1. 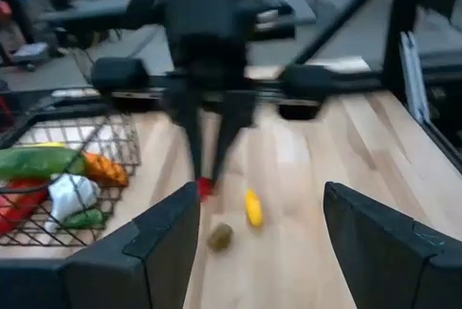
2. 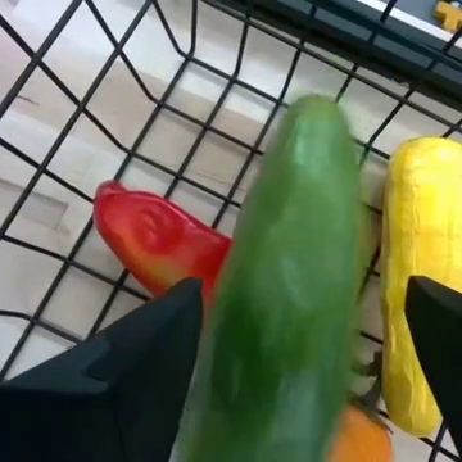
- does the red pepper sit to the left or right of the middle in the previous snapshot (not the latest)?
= left
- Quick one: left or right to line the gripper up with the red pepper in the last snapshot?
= left
